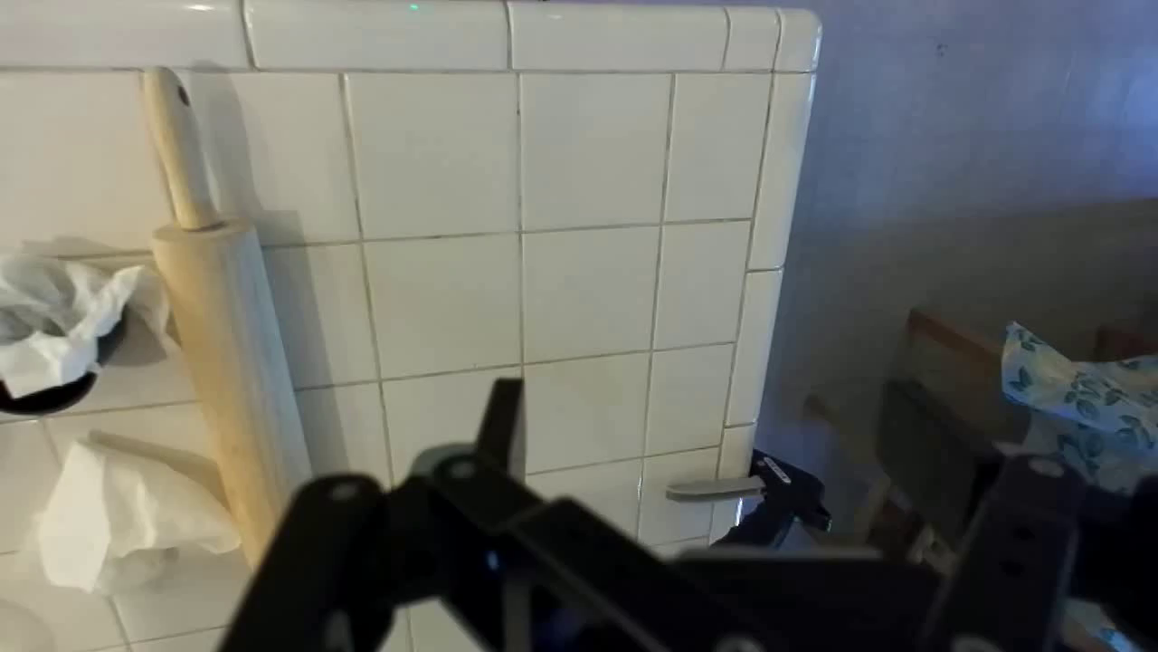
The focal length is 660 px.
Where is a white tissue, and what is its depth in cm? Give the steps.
Location: (130, 510)
Opposite edges: (124, 588), (158, 462)
Size in the image = √((158 − 124)² + (588 − 462)²) = 131 px
Physical size ≈ 9.7 cm
Distance from the camera = focal length × physical size ÷ size in the image = 660 × 9.7 ÷ 131 = 48.9 cm
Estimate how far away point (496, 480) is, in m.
0.113
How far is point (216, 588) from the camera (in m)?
0.549
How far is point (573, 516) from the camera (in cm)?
9.6
